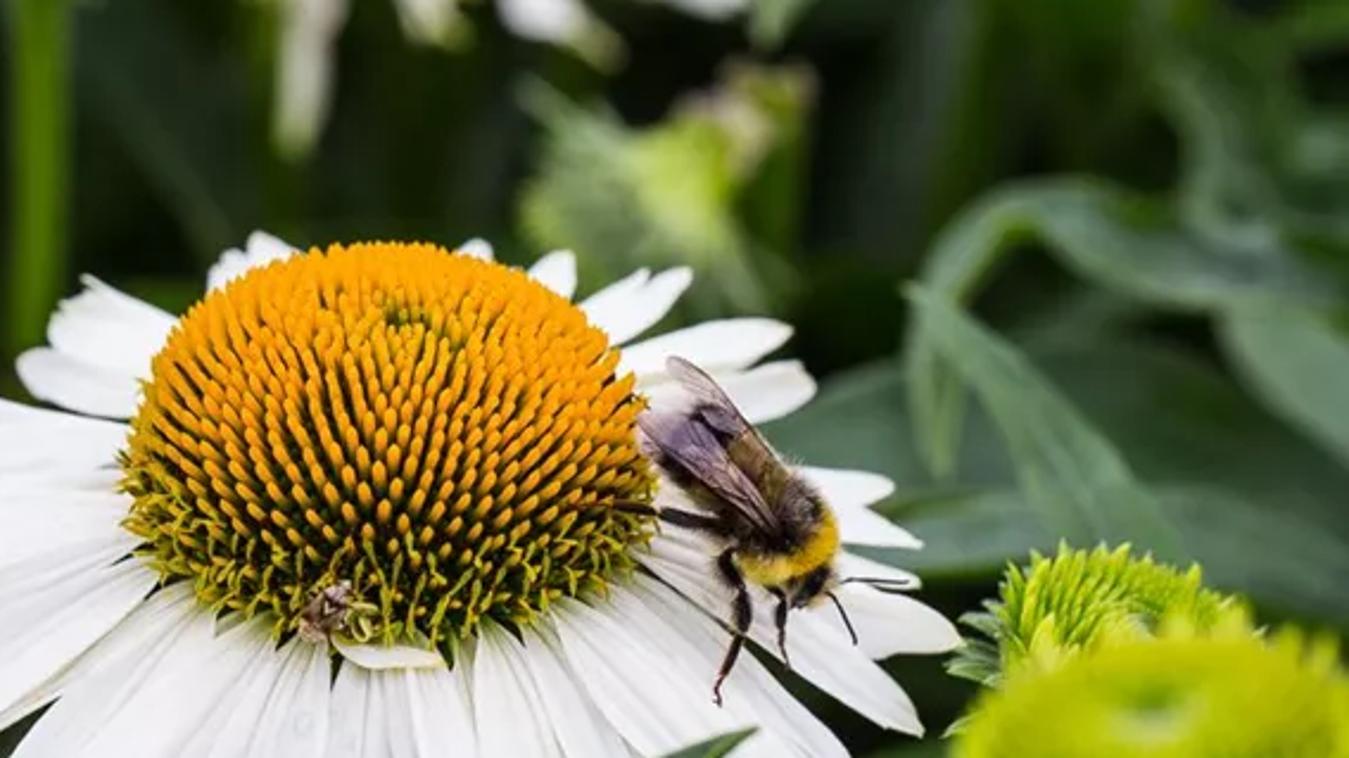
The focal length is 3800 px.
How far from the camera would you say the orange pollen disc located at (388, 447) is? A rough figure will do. 9 in.
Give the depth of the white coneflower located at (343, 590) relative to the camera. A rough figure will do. 9 in.
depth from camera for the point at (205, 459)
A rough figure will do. 10 in.
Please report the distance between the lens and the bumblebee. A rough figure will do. 9 in.
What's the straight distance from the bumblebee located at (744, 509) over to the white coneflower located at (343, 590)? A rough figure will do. 1 in.
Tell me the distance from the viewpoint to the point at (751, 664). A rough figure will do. 9 in.
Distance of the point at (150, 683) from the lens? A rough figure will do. 9 in.
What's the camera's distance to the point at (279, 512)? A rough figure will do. 9 in.
